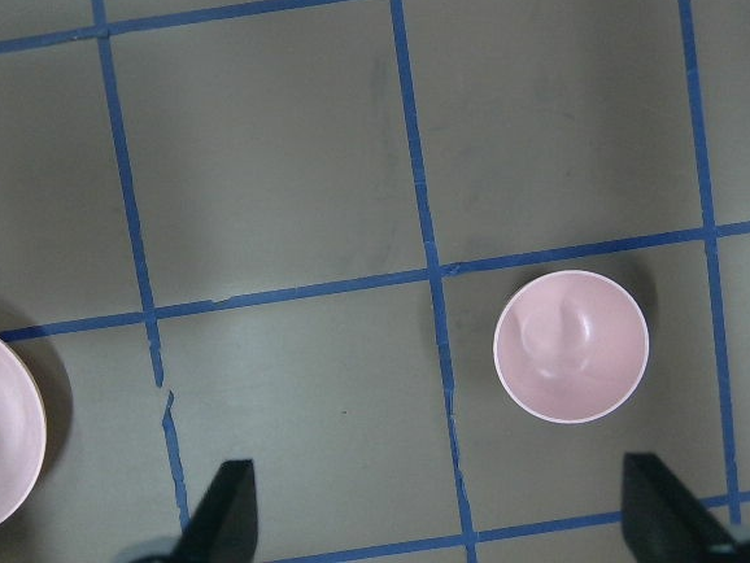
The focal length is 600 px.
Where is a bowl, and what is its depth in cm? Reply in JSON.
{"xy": [570, 347], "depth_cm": 51.3}
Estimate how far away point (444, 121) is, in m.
0.497
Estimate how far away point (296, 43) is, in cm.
49.1
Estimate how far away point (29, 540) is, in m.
0.521
